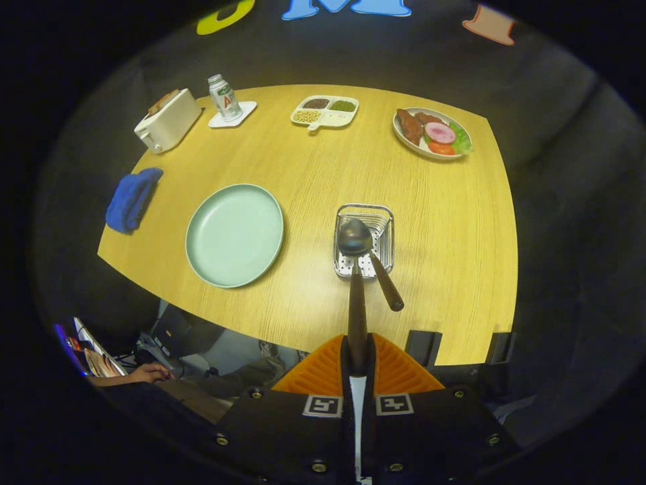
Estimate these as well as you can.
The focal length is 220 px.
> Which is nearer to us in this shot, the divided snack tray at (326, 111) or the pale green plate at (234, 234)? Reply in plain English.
The pale green plate is closer to the camera.
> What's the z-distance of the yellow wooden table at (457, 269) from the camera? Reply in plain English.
Approximately 333 millimetres.
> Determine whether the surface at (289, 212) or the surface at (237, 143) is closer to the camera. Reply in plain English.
It's the surface at (289, 212).
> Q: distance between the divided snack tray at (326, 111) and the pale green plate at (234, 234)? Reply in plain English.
I'd say 407 millimetres.
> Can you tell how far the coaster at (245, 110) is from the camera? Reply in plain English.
Roughly 521 millimetres.
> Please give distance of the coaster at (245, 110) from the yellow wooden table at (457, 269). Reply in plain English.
The distance is about 724 millimetres.
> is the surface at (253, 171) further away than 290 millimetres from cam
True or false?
true
